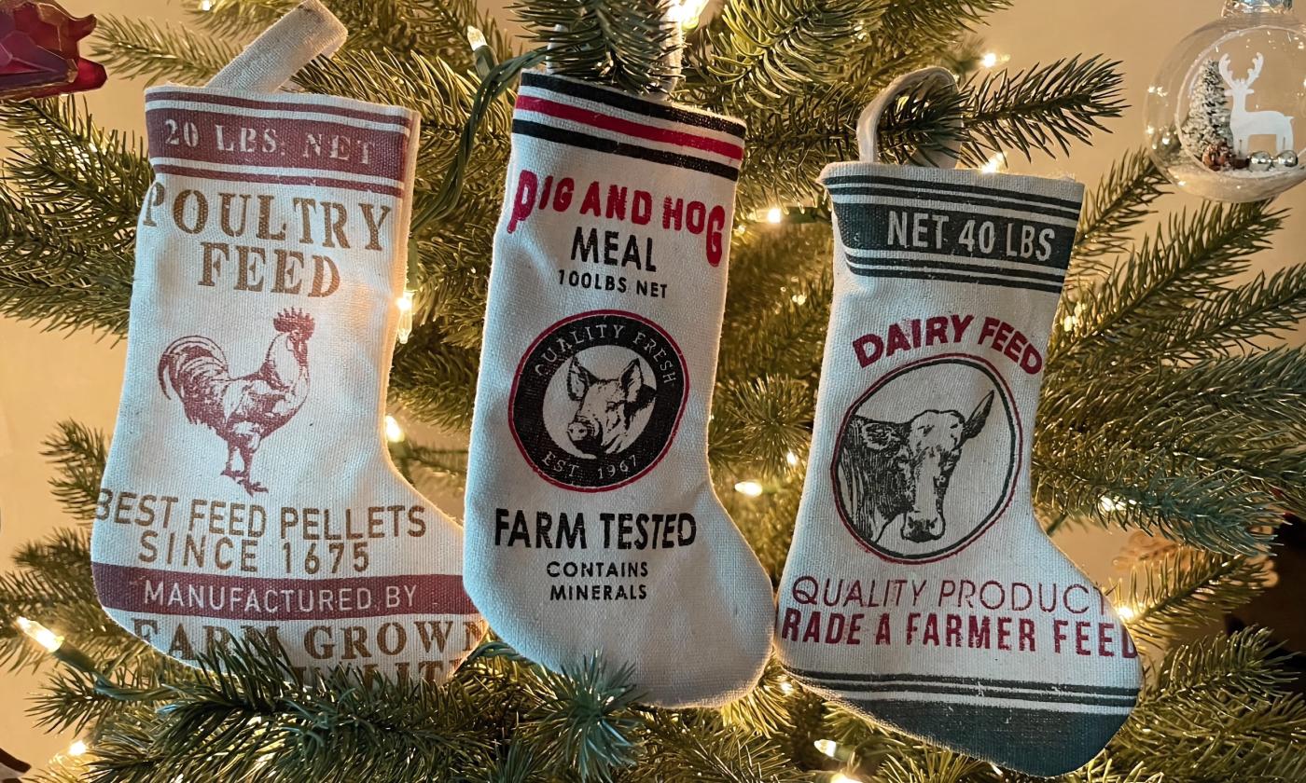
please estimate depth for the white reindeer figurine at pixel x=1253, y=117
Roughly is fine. Approx. 0.43m.
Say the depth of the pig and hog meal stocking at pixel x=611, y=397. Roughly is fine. Approx. 0.41m.
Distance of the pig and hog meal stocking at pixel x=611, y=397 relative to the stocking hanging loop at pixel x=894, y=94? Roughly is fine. Approx. 0.14m.
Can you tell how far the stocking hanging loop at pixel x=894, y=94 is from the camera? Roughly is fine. Approx. 0.42m.
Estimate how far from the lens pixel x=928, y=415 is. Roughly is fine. Approx. 0.44m.
